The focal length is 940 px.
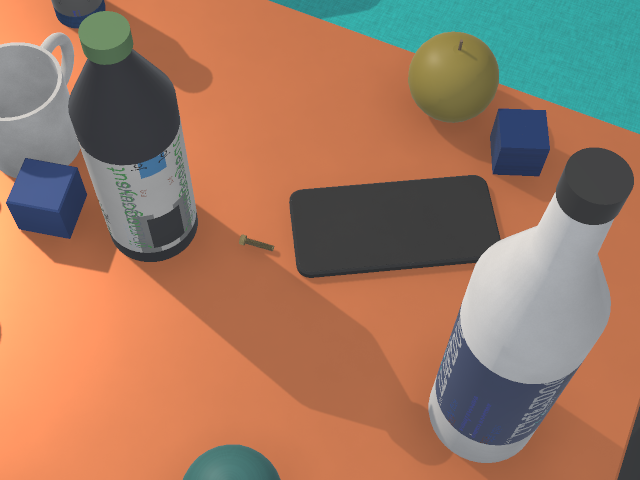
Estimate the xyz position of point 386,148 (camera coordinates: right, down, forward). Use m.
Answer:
(0.055, -0.076, 0.783)

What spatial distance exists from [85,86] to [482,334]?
0.282 m

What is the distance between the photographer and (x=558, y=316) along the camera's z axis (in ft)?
1.555

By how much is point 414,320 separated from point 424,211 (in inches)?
3.61

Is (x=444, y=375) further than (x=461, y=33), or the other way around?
(x=461, y=33)

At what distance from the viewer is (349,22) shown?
1.749 metres

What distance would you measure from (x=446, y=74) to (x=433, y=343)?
213 mm

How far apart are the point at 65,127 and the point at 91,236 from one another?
0.288 ft

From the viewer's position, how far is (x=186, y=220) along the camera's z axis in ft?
2.316

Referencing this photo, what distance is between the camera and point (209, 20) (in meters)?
0.849

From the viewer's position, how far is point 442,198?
0.750 m

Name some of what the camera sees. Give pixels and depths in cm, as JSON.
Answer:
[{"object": "cube", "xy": [519, 142], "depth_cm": 74.2}, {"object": "mug", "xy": [29, 91], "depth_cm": 77.7}]

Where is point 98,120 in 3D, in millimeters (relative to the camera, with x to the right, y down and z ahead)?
(-137, -74, 584)

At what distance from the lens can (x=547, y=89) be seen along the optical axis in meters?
1.681

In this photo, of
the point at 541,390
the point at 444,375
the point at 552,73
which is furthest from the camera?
the point at 552,73

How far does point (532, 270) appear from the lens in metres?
0.466

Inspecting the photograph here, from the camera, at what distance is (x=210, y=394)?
674 mm

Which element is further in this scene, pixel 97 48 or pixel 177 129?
pixel 177 129
